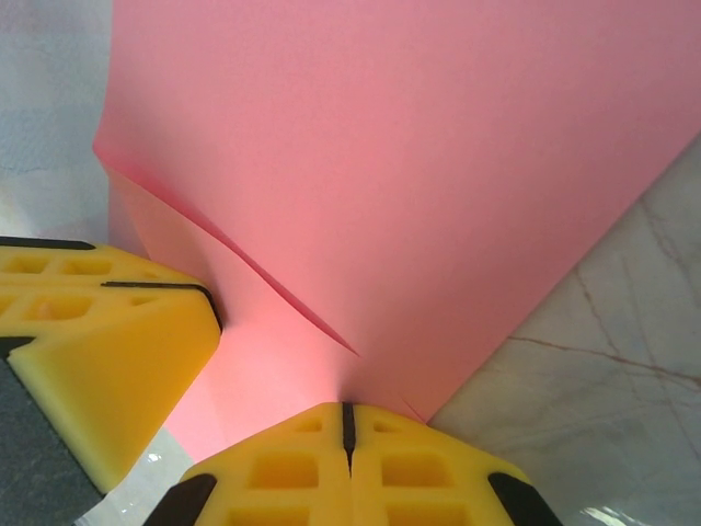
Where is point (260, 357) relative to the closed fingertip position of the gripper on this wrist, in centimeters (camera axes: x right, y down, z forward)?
(-2.2, -1.3, 1.1)

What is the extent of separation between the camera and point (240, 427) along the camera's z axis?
123 millimetres

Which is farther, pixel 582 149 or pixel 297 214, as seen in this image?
pixel 297 214

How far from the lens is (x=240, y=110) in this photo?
78 millimetres

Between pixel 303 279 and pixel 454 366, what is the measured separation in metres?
0.033

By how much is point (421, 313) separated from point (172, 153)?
6.3cm

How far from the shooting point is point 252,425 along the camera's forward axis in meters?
0.119

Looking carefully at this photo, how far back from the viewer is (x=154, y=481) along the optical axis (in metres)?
0.185

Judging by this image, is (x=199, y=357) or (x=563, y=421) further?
(x=199, y=357)

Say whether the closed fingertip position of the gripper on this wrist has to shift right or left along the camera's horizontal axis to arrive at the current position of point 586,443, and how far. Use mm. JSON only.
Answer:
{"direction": "right", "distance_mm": 35}

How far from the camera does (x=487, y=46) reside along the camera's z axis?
52 mm

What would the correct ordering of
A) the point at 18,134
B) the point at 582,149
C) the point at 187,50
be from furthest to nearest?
the point at 18,134 → the point at 187,50 → the point at 582,149

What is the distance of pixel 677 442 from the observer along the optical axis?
57 millimetres

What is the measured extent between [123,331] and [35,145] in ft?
0.277

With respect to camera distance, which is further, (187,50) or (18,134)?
(18,134)

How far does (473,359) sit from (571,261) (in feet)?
0.075

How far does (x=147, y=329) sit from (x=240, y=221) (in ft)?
0.093

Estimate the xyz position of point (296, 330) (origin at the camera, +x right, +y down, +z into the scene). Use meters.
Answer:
(-0.011, 0.014, 0.092)

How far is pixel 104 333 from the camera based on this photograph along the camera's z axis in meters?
0.078

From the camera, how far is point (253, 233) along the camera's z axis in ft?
0.290

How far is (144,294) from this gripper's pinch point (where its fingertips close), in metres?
0.053

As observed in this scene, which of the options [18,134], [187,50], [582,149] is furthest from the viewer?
[18,134]

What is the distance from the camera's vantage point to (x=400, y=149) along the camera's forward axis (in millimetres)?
63

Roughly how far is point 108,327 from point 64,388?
0.012 meters

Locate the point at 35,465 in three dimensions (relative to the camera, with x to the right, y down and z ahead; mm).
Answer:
(-55, 35, 75)

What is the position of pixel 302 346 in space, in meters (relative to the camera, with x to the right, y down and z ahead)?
(-0.009, 0.018, 0.093)

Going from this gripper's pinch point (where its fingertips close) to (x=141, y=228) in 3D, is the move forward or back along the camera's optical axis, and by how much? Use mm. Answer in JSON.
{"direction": "forward", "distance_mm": 19}
